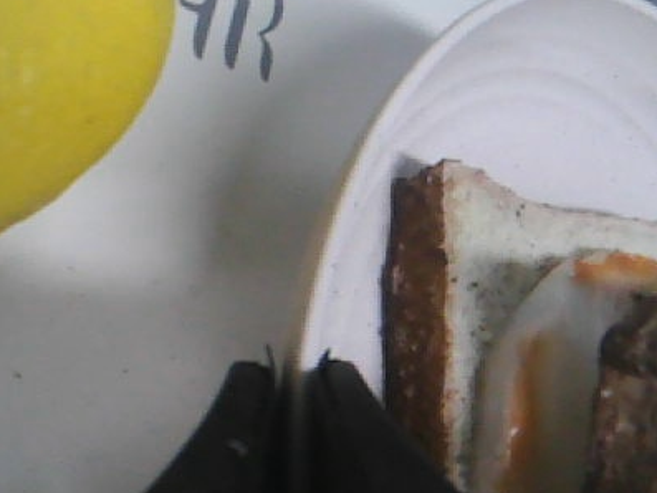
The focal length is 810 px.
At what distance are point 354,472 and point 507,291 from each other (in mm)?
85

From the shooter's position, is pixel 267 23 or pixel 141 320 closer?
pixel 141 320

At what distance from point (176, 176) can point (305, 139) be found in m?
0.050

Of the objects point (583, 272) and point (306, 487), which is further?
point (583, 272)

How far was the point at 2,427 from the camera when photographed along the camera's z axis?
0.154 m

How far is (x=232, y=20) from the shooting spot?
22.0 cm

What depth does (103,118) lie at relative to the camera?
0.414 feet

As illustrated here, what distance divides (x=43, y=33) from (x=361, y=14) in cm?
16.9

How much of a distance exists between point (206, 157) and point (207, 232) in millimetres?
19

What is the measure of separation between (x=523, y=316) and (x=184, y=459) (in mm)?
90

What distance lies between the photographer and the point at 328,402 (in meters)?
0.107

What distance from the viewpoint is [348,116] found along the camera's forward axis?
25.0 cm

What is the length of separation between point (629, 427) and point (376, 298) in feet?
0.169

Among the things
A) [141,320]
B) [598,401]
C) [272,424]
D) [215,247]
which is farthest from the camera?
[215,247]

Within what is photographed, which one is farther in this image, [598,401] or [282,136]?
[282,136]

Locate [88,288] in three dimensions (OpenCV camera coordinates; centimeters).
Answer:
(-5.2, 0.9, 17.3)

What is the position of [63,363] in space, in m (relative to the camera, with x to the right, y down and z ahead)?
(-0.055, 0.024, 0.166)

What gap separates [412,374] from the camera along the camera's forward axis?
0.160 m

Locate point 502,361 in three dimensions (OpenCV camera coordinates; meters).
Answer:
(0.033, 0.022, 0.159)

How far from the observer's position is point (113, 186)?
182 mm

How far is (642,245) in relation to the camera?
0.186 meters

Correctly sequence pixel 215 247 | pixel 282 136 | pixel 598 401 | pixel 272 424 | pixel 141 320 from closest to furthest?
pixel 272 424, pixel 598 401, pixel 141 320, pixel 215 247, pixel 282 136

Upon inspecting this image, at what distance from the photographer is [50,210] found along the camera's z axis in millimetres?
169
